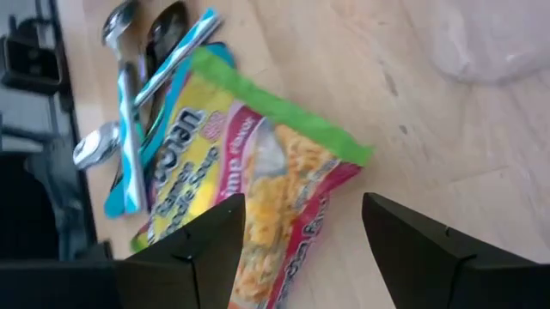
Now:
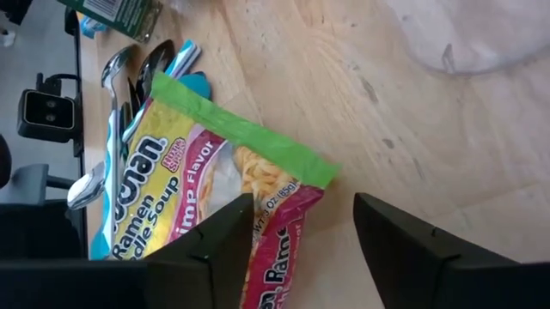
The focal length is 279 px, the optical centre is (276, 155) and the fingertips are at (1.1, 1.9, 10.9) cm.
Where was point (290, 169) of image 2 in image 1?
[330, 148]
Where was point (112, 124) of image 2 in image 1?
[122, 86]
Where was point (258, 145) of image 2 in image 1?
[296, 124]
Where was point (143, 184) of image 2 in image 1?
[183, 152]
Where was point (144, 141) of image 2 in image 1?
[183, 112]
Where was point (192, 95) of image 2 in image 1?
[232, 72]
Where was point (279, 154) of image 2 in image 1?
[318, 134]
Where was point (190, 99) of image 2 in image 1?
[229, 76]
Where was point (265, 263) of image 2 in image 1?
[305, 220]
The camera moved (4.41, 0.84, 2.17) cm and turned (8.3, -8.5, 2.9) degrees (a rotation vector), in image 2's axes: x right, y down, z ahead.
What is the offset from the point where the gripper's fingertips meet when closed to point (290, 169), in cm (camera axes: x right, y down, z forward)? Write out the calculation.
Match in image 1: (330, 148)
Lens distortion: small
With the camera's turn undone = (330, 148) rotated by (-8.3, 8.5, -2.9) degrees = (376, 185)
Shift in x = 376 - 290 = 86 px
Pixels from centre = 376 - 276 = 100 px
Depth = (focal length * move right - pixels from centre * move ahead) / shift = (279 * 4.41 - 100 * 2.17) / 86 = (1230.39 - 217) / 86 = 1013.39 / 86 = 11.8 cm
Right of the camera = (x - centre x) * depth / focal length = (290 - 276) * 11.8 / 279 = 0.6 cm
Down from the camera = (y - centre y) * depth / focal length = (169 - 155) * 11.8 / 279 = 0.6 cm
Offset = (right, down, depth) - fingertips = (0.6, 0.6, 11.8) - (1.1, 1.9, 10.9) = (-0.5, -1.3, 0.9) cm
Between the fingers? maybe
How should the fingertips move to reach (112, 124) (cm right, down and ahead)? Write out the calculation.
Match in image 1: (122, 86)
Lens distortion: small
With the camera's turn undone = (122, 86) rotated by (-8.3, 8.5, -2.9) degrees = (173, 137)
Shift in x = 173 - 112 = 61 px
Pixels from centre = 173 - 276 = -103 px
Depth = (focal length * move right - pixels from centre * move ahead) / shift = (279 * 4.41 - (-103) * 2.17) / 61 = (1230.39 - (-223.51)) / 61 = 1453.9 / 61 = 23.8 cm
Right of the camera: about -14.2 cm
Down from the camera: about -2.7 cm
Offset = (right, down, depth) - fingertips = (-14.2, -2.7, 23.8) - (1.1, 1.9, 10.9) = (-15.3, -4.6, 12.9) cm
Between the fingers? no
